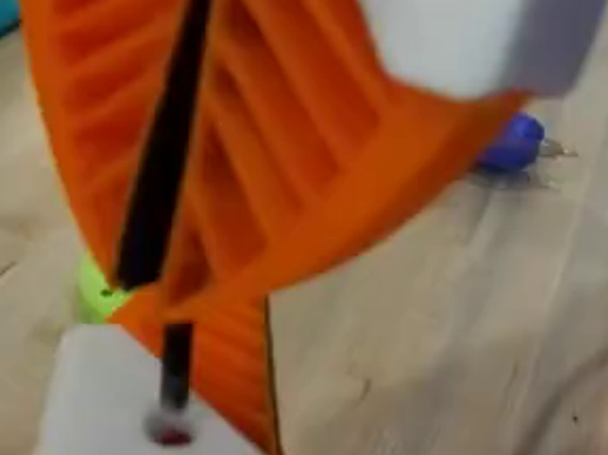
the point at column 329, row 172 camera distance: 11.8cm
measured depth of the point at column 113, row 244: 14.4cm
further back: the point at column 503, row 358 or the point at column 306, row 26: the point at column 503, row 358
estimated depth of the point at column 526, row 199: 51.8cm
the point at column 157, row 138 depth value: 13.3cm
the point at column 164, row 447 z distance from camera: 13.4cm
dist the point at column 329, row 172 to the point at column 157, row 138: 3.3cm
